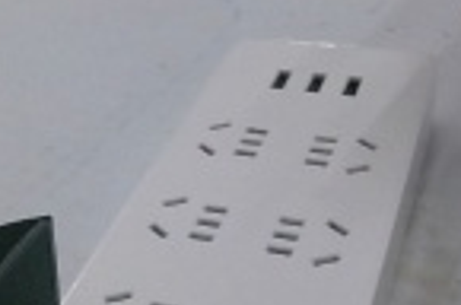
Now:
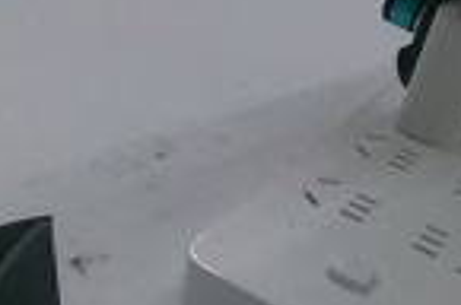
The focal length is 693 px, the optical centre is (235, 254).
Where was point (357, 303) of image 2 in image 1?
out of view
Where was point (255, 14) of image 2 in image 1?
[64, 35]
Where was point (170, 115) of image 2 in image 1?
out of view
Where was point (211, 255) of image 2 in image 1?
out of view
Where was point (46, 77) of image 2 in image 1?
out of view
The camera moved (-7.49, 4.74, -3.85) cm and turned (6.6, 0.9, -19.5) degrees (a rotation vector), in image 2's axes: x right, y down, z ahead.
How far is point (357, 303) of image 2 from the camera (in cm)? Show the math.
Match in image 1: out of view, so can't triangulate
Depth by eye ≈ 18.9 cm
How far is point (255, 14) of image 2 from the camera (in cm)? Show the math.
Match in image 1: (64, 35)
Lens distortion: small
Without the rotation = (64, 35) rotated by (-6.6, -0.9, 19.5) degrees = (126, 74)
Shift in x = 126 − 255 = -129 px
Pixels from centre = 126 − 235 = -109 px
Depth = (focal length × move right − pixels from centre × move ahead) ÷ shift = (693 × (-7.49) − (-109) × (-3.85)) ÷ (-129) = (-5190.57 − 419.65) ÷ (-129) = -5610.22 ÷ (-129) = 43.5 cm
